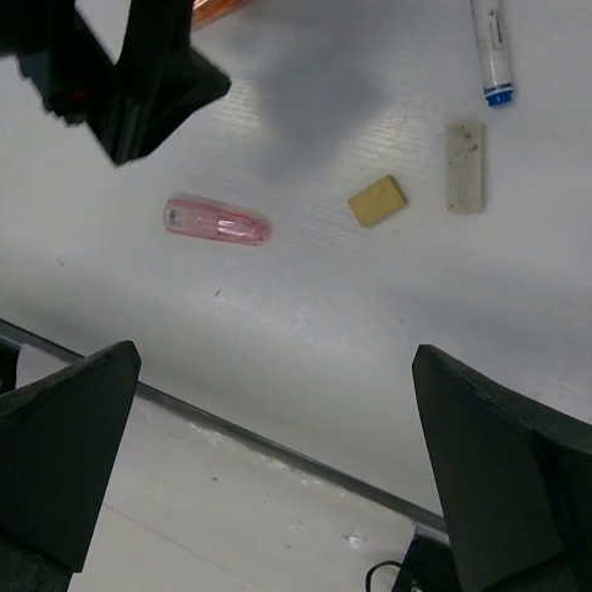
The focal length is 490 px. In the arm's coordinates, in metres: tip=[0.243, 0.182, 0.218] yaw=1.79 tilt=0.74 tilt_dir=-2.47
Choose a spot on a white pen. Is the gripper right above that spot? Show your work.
White pen: pixel (498, 98)
Where the gripper would land: (396, 262)
Offset right in the picture ≈ 0.057 m
Offset up in the picture ≈ 0.101 m
Picture right, in the arm's axes = (cos(yaw), sin(yaw)) = (cos(1.79), sin(1.79)) = (-0.217, 0.976)
Picture up, in the arm's axes = (-sin(yaw), cos(yaw)) = (-0.976, -0.217)
Move = offset right × picture right + offset up × picture up = 0.057 × (-0.217, 0.976) + 0.101 × (-0.976, -0.217) = (-0.111, 0.034) m
New position = tip + move = (0.243, 0.182) + (-0.111, 0.034) = (0.132, 0.216) m
Length of the move = √((-0.111)² + 0.034²) = 0.116 m
Lined up (within 0.02 m)? 0.116 ≥ 0.02, so no
